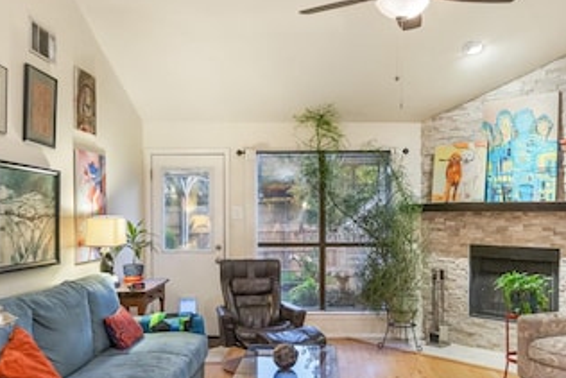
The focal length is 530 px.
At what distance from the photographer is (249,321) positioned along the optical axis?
477cm

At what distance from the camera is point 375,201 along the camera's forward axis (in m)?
5.80

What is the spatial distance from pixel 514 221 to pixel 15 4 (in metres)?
4.44

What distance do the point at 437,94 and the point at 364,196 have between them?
135cm

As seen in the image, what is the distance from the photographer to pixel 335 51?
4.73m

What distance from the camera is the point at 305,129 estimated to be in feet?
19.5

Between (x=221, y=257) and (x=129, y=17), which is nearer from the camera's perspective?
(x=129, y=17)

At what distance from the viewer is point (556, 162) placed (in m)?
4.67

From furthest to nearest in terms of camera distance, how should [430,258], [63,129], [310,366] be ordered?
[430,258], [63,129], [310,366]

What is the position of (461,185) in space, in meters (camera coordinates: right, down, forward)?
(1.87, -0.03, 5.44)

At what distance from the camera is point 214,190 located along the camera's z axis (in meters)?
6.01

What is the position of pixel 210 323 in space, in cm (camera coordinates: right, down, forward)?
(-78, 149, 588)

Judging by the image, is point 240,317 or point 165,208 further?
point 165,208

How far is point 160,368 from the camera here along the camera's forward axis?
3209mm

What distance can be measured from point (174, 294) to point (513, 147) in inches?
151

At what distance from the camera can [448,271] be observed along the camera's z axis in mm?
5557

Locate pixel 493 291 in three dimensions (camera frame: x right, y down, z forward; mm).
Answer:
(2165, 1052, 5272)

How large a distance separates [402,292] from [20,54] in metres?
3.98

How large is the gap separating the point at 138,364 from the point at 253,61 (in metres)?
2.85

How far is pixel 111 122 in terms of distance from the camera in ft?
16.9

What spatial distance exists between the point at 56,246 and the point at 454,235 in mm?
3786

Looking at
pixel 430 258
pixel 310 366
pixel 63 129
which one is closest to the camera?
pixel 310 366

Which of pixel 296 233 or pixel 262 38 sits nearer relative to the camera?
pixel 262 38
